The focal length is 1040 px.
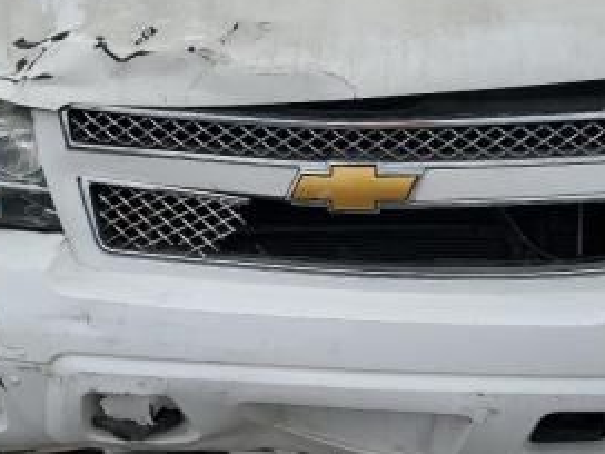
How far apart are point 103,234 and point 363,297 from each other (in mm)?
473

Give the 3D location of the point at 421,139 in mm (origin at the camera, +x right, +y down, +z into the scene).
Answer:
(200, -148, 1729)

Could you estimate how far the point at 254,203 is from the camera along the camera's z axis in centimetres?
182

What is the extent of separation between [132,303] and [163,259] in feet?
0.38

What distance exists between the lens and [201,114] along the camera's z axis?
176cm

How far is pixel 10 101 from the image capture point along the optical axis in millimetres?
1799

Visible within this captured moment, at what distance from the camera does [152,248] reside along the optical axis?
185 centimetres

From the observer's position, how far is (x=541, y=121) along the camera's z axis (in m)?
1.72

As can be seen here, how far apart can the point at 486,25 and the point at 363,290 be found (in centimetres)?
50

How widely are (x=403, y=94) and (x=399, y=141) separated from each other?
0.27ft

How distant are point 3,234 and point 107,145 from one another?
249 millimetres

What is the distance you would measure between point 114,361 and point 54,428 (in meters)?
0.21

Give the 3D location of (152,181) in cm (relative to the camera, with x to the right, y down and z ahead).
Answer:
(-26, -8, 181)

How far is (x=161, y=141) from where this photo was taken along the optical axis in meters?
1.80

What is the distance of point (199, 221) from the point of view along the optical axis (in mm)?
1831

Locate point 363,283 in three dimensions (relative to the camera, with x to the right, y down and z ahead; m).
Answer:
(0.10, 0.09, 1.76)

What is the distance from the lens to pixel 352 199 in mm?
1734

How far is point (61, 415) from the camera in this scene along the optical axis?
1.83 metres
